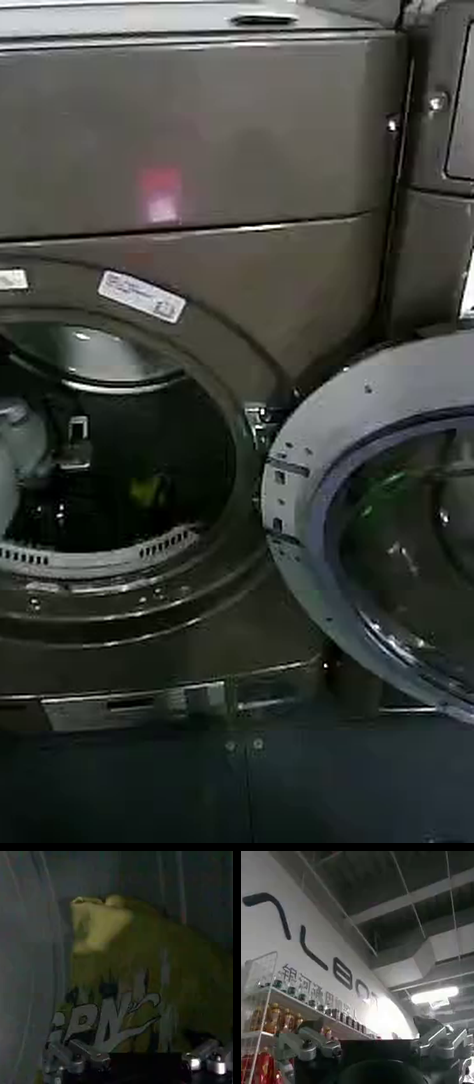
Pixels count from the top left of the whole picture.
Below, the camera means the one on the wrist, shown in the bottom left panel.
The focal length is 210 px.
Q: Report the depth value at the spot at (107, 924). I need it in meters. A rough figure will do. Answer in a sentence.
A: Seen from the camera, the spot at (107, 924) lies at a depth of 0.21 m.
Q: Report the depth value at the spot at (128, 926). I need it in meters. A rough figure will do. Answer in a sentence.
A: Seen from the camera, the spot at (128, 926) lies at a depth of 0.20 m.
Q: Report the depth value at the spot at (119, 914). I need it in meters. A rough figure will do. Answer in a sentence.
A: Seen from the camera, the spot at (119, 914) lies at a depth of 0.20 m.
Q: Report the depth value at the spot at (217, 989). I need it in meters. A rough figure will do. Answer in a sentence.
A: Seen from the camera, the spot at (217, 989) lies at a depth of 0.20 m.
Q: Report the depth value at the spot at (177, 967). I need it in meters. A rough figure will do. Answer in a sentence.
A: Seen from the camera, the spot at (177, 967) lies at a depth of 0.20 m.
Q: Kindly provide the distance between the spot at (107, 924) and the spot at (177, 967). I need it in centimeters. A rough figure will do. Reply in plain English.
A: Straight-line distance, the spot at (107, 924) to the spot at (177, 967): 8 cm.
